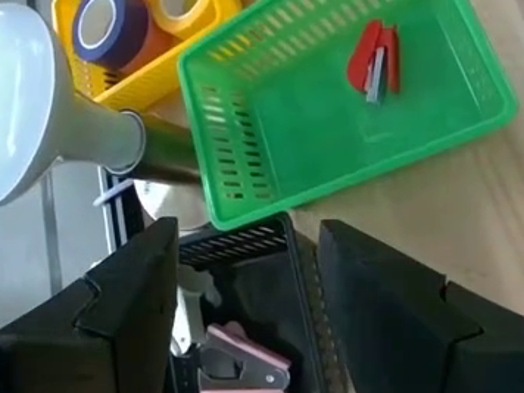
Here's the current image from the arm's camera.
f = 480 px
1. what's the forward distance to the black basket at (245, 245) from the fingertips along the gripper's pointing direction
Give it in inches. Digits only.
6.2
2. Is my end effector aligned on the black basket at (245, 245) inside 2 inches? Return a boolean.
False
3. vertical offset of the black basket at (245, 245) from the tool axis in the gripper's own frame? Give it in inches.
down: 3.6
